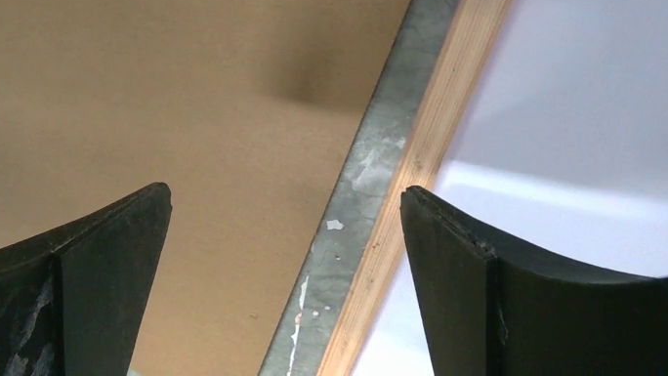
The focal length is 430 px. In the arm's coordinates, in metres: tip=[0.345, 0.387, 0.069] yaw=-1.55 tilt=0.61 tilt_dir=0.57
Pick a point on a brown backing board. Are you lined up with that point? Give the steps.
Brown backing board: at (128, 46)
Where the gripper would land if lowered vertically: (329, 143)
Gap right in the picture ≈ -0.104 m
Gap up in the picture ≈ 0.040 m
Picture right, in the arm's axes = (cos(yaw), sin(yaw)) = (cos(-1.55), sin(-1.55)) = (0.021, -1.000)
Picture up, in the arm's axes = (-sin(yaw), cos(yaw)) = (1.000, 0.021)
Move = gap right × picture right + gap up × picture up = -0.104 × (0.021, -1.000) + 0.040 × (1.000, 0.021) = (0.038, 0.105) m
New position = tip + move = (0.345, 0.387) + (0.038, 0.105) = (0.383, 0.492) m
Distance to move = √(0.038² + 0.105²) = 0.112 m
Lined up (within 0.02 m)? 0.112 ≥ 0.02, so no
